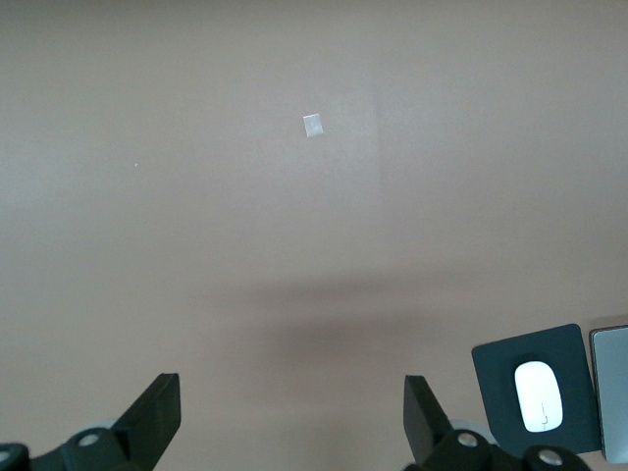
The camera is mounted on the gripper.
As far as I can tell, the point at column 18, row 95 is 58.4 centimetres from the camera.
The real-world distance between the point at column 18, row 95 and the white mouse near column 539, row 395 is approximately 91.5 centimetres.
Measured point to point, the point at column 25, row 138 and the point at column 299, row 222 are 45.2 centimetres apart.
The 3D distance between the point at column 466, row 405 and the point at column 163, row 444 comes to 56.5 centimetres.
The extra depth of the point at column 299, row 222 over the point at column 163, row 444 is 44.0 centimetres.
Between the point at column 373, row 345 and the point at column 203, row 202, the distance is 34.1 centimetres.
